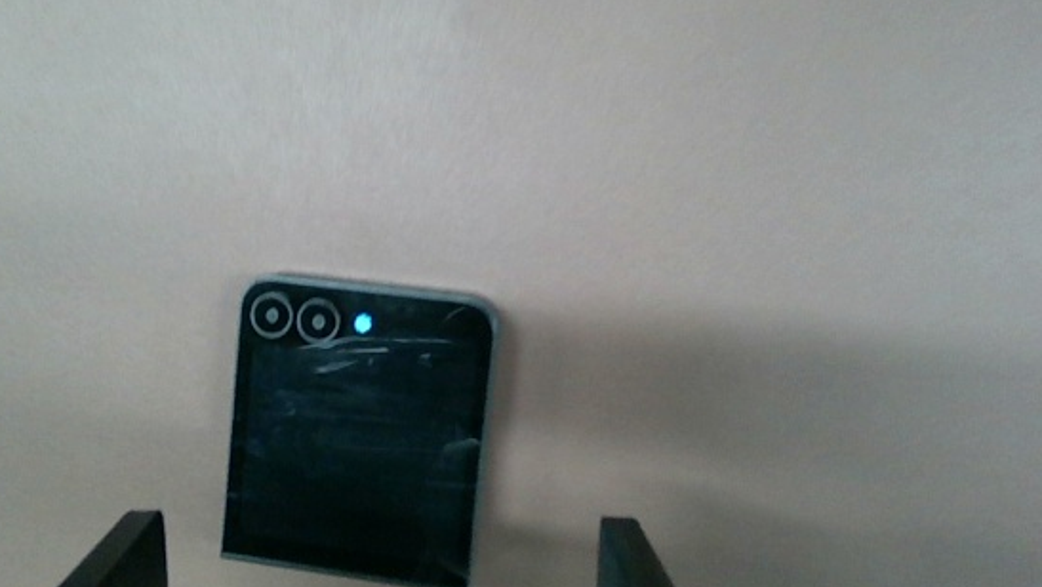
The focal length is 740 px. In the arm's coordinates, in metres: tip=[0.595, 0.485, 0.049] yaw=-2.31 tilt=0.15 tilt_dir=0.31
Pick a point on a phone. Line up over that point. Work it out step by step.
Phone: at (360, 433)
Where the gripper would land: (419, 468)
Error right in the picture ~ -0.017 m
Error up in the picture ~ 0.010 m
Picture right, in the arm's axes = (cos(yaw), sin(yaw)) = (cos(-2.31), sin(-2.31)) = (-0.674, -0.739)
Picture up, in the arm's axes = (-sin(yaw), cos(yaw)) = (0.739, -0.674)
Move = error right * picture right + error up * picture up = -0.017 * (-0.674, -0.739) + 0.010 * (0.739, -0.674) = (0.019, 0.006) m
New position = tip + move = (0.595, 0.485) + (0.019, 0.006) = (0.614, 0.491) m
Distance to move = sqrt(0.019**2 + 0.006**2) = 0.01992 m
Lined up to begin with (within 0.02 m)? 0.01992 < 0.02, so yes
